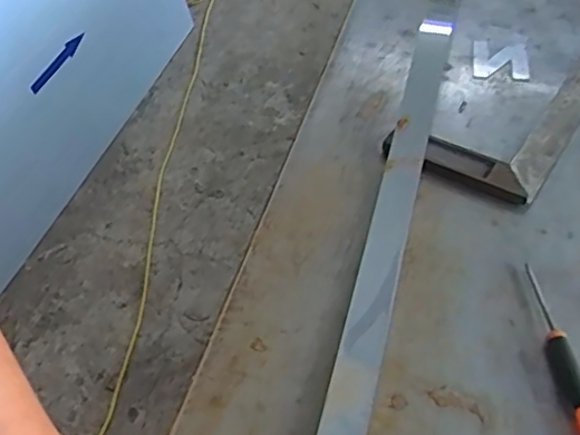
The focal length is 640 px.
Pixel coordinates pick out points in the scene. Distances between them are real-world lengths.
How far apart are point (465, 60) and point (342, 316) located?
0.280 m

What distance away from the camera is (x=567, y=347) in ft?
1.247

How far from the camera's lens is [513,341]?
1.275ft

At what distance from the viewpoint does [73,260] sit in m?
1.409

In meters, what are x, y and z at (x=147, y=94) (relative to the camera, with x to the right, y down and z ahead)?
(-0.398, -0.345, 1.767)

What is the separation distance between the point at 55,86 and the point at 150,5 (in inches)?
15.66

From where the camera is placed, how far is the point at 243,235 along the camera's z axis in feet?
4.657

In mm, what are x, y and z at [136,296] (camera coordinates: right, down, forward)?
(-320, 164, 1327)

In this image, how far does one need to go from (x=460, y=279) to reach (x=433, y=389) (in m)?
0.078

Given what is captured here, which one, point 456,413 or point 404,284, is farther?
point 404,284

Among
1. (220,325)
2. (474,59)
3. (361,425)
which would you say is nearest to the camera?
(361,425)

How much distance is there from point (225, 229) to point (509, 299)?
1.070 metres

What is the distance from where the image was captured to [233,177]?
154.9 cm

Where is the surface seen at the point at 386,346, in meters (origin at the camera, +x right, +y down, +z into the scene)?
(0.057, 0.077, 0.389)

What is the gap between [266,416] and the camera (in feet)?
1.198

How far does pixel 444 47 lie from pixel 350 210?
8.45 inches

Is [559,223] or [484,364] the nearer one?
[484,364]

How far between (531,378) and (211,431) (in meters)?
0.184

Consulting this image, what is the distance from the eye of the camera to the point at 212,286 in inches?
53.30

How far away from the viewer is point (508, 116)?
519 millimetres

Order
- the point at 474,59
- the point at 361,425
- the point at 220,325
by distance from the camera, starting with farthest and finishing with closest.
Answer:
1. the point at 474,59
2. the point at 220,325
3. the point at 361,425

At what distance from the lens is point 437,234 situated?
0.445 metres

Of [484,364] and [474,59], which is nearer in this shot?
[484,364]
